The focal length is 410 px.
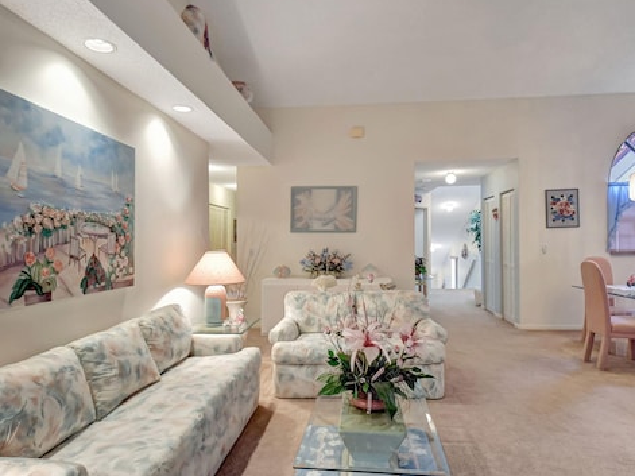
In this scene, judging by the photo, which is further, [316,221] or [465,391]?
[316,221]

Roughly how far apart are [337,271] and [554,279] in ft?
9.77

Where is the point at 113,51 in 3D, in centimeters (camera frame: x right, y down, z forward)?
(-112, -103, 231)

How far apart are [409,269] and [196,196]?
3095 millimetres

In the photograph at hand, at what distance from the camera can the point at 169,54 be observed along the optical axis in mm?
2576

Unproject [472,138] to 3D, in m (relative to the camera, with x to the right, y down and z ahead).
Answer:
(2.18, -1.40, 5.68)

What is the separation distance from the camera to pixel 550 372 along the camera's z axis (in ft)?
12.5

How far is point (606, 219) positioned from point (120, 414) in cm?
605

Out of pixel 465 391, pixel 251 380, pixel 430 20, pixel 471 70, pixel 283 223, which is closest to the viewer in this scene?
pixel 251 380

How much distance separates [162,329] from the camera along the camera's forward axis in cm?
277

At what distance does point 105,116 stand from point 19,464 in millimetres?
2023

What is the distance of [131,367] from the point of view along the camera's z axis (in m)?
2.33

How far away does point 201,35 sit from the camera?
3349mm

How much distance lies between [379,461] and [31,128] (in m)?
2.21

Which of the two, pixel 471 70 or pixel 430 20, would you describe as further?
pixel 471 70

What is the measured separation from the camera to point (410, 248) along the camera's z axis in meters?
5.79

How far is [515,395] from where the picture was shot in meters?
3.28

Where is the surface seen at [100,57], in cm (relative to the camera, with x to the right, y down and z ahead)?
(-123, -103, 238)

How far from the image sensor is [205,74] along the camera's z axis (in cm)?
320

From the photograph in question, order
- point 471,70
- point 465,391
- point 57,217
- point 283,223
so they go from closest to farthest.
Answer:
point 57,217
point 465,391
point 471,70
point 283,223

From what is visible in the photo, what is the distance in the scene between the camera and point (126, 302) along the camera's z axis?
116 inches

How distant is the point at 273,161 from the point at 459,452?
4509mm

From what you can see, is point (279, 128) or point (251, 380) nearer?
point (251, 380)
